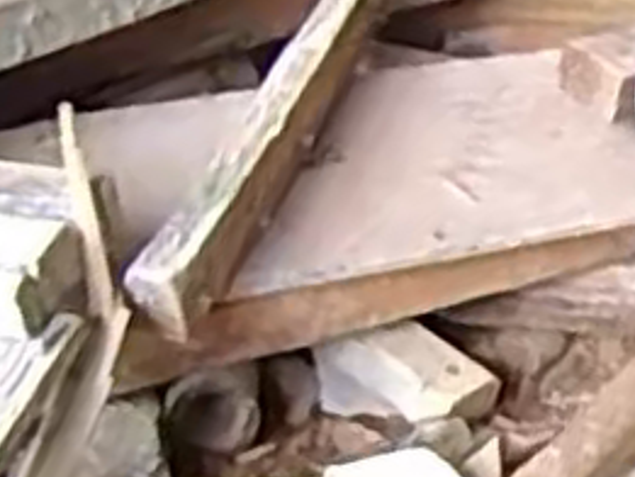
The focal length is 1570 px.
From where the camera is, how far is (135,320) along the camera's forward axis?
0.85 metres

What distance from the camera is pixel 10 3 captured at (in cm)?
94.3

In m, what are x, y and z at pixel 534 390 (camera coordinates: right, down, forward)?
(0.133, 0.094, 0.965)

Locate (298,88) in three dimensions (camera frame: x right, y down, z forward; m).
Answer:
(-0.011, -0.089, 0.952)

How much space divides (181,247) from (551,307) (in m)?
0.26

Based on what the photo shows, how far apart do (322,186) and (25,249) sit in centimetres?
20.3

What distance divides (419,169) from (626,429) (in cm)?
22.6

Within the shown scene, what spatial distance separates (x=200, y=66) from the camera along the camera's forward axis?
109.8 centimetres

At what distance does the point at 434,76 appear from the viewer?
3.395 ft

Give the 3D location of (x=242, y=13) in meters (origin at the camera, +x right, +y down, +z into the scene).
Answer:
(-0.048, -0.149, 1.074)

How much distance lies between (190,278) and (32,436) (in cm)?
11.8

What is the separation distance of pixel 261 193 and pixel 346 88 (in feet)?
0.43

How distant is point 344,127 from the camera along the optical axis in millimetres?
996

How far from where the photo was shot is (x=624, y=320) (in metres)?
0.98

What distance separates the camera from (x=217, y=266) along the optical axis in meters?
0.90

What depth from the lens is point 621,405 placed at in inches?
32.11

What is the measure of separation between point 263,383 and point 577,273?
206mm

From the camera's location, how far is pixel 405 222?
0.93 m
